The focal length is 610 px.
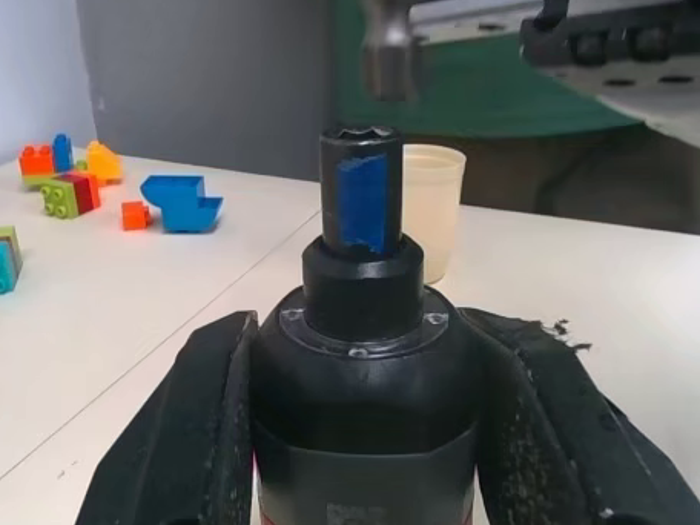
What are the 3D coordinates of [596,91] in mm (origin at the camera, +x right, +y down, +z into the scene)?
(51, -35, 130)

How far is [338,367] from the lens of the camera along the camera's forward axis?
75mm

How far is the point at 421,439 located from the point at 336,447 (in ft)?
0.034

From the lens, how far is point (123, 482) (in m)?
0.060

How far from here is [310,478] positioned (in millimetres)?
78

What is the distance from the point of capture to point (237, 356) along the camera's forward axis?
0.077 m

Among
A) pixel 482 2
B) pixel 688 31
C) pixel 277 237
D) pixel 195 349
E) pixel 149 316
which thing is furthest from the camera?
pixel 277 237

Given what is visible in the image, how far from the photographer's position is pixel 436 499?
80 mm

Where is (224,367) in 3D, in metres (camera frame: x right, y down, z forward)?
(-0.015, 0.013, 0.073)

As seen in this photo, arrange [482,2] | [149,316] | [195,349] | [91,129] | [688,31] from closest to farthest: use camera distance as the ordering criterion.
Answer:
1. [195,349]
2. [688,31]
3. [482,2]
4. [149,316]
5. [91,129]

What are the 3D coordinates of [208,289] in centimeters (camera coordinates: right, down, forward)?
(-9.9, 1.9, 41.9)

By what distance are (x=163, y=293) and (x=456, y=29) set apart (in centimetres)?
32.2

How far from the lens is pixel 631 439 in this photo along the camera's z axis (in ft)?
0.211

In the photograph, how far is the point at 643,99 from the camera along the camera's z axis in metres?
0.130

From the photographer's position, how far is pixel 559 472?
0.063m

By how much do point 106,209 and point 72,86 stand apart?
0.343m

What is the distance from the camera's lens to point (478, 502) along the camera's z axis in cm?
23.9

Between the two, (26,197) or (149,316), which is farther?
(26,197)

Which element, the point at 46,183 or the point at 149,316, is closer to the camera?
the point at 149,316

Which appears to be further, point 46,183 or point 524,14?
point 46,183

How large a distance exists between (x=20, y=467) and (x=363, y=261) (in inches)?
9.98

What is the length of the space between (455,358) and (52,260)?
45.0 centimetres
